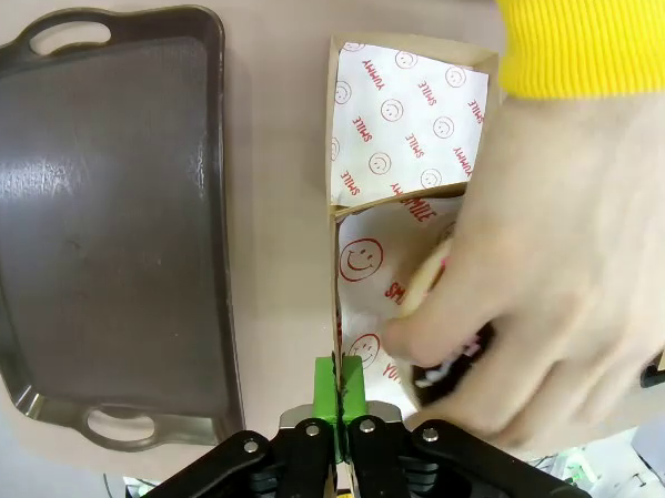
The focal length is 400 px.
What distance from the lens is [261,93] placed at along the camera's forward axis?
0.291 meters

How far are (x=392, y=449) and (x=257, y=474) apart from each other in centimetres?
3.4

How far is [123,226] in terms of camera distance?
0.307 metres

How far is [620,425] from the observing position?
442 mm

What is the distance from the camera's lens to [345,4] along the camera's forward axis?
0.275m

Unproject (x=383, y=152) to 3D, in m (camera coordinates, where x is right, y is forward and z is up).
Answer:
(0.040, 0.309, 0.076)

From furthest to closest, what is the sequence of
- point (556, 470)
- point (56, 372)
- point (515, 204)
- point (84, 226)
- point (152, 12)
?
point (556, 470), point (56, 372), point (84, 226), point (152, 12), point (515, 204)

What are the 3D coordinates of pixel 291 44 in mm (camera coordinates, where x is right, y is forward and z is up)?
(-32, 282, 157)

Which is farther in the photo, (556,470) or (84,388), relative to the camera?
(556,470)

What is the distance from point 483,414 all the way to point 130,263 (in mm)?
303

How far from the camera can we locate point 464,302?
0.362 feet

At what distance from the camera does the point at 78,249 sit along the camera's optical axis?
30.9 centimetres

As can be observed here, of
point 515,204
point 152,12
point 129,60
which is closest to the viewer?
point 515,204

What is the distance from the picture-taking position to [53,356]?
0.340 metres

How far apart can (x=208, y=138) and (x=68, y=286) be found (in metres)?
0.194

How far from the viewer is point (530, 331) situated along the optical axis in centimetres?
10.6

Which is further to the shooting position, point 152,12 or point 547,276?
point 152,12

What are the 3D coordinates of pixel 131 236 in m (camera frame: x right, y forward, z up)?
(-0.169, 0.310, 0.011)

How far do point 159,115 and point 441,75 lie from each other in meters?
0.225

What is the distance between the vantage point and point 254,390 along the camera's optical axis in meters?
0.367

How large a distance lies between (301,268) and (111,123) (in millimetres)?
201

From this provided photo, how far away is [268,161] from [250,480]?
255 millimetres

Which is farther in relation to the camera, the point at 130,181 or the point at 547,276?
the point at 130,181
